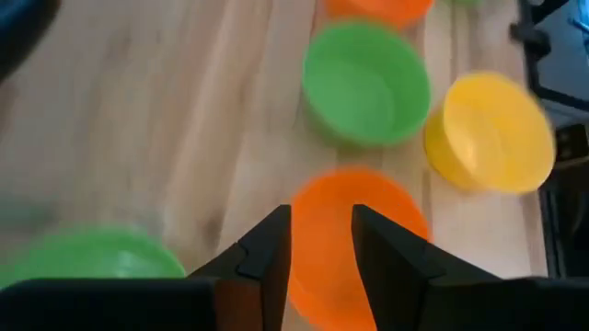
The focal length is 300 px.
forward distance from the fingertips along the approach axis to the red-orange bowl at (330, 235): 11.4 centimeters
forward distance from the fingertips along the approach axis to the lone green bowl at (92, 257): 7.9 centimeters
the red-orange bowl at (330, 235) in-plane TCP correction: right 1.8 centimeters; down 8.0 centimeters
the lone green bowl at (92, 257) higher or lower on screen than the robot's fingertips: lower
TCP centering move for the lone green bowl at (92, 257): left 15.6 centimeters; down 7.7 centimeters
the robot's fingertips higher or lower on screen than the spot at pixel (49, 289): higher
